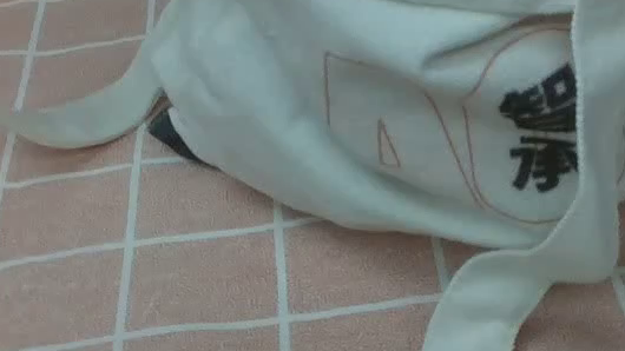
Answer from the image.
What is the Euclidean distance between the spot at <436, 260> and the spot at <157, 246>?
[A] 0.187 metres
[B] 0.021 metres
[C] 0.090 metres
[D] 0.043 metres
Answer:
[C]
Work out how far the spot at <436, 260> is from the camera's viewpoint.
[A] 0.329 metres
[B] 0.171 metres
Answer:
[A]
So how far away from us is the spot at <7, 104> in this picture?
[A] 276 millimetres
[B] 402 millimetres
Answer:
[B]
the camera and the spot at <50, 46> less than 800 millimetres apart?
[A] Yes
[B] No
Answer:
[A]
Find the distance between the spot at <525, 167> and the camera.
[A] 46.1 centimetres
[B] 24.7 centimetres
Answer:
[B]
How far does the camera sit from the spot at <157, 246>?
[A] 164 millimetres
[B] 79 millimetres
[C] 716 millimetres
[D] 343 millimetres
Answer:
[D]
